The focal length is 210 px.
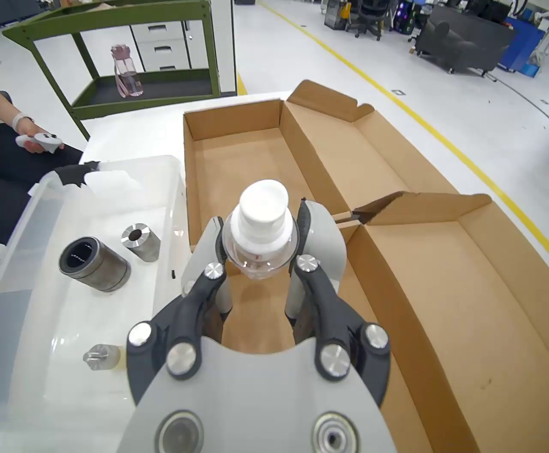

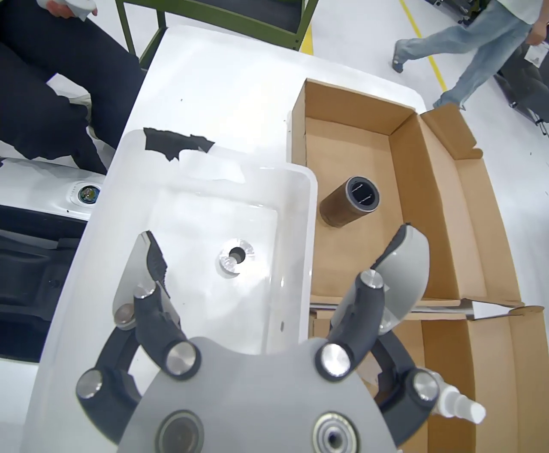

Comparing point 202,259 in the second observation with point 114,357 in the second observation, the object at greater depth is point 202,259 in the second observation.
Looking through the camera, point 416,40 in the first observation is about 100.9 in away.
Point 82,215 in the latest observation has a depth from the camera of 17.7 in.
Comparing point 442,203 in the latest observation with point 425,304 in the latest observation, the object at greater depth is point 442,203 in the latest observation.
